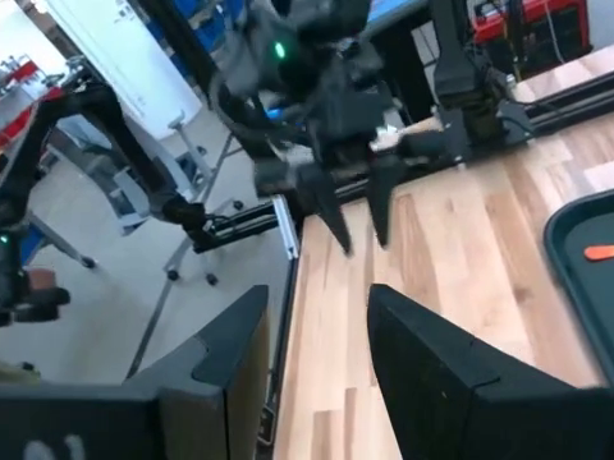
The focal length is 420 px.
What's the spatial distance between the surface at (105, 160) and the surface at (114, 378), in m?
1.38
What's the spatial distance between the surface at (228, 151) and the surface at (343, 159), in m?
3.81
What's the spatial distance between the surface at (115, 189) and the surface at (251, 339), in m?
2.75
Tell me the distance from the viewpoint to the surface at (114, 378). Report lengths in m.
2.55
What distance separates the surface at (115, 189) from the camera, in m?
2.54
